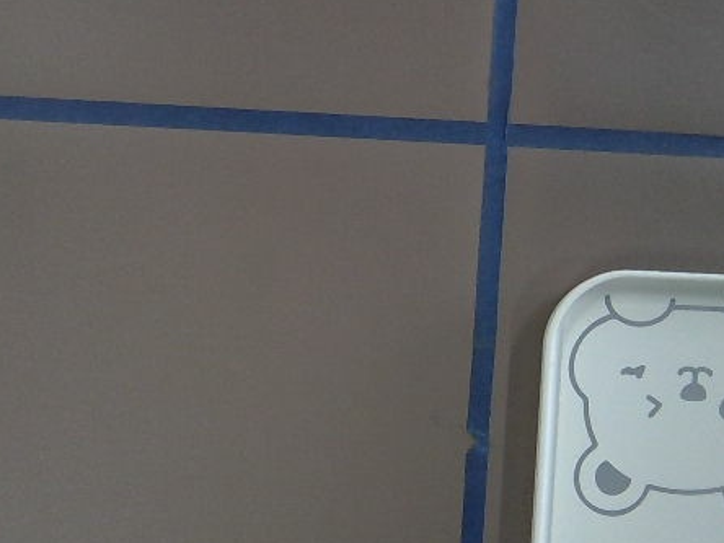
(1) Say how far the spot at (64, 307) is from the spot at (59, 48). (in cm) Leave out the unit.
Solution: 11.2
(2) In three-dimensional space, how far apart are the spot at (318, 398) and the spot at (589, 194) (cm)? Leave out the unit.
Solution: 15.0
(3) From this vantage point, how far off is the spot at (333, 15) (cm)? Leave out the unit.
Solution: 33.4
